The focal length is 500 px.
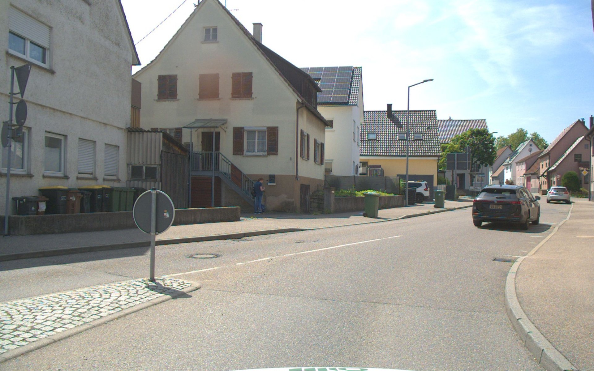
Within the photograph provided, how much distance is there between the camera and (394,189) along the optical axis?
3268 cm

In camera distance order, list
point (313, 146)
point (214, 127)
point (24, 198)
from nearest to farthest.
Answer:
point (24, 198)
point (214, 127)
point (313, 146)

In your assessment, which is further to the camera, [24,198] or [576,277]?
[24,198]

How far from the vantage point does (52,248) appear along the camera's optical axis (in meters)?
10.3

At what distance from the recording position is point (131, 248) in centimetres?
1135

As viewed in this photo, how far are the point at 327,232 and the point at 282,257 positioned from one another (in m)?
5.84

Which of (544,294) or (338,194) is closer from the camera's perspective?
(544,294)

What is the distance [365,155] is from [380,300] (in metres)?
41.4

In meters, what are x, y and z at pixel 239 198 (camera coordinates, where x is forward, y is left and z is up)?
(24.93, 3.09, -0.74)

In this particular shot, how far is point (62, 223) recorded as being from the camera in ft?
40.3

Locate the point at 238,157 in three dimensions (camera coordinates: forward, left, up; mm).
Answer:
(24921, 3189, 1184)

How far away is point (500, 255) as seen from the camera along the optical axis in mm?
10766

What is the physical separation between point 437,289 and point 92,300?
4.58 m

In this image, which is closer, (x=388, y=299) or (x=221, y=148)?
(x=388, y=299)

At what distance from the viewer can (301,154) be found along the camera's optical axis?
25575mm

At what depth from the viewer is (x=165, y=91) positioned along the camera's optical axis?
25831 millimetres

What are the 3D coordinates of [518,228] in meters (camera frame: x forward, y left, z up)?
(17.36, -7.52, -1.52)

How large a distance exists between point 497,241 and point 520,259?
3.93m

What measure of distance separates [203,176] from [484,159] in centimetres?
4631

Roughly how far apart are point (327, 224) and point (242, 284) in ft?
37.8

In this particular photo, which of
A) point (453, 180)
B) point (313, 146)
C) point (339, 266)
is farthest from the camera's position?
point (453, 180)

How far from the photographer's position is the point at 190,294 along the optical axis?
6.48 meters

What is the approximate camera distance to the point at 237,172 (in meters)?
23.8
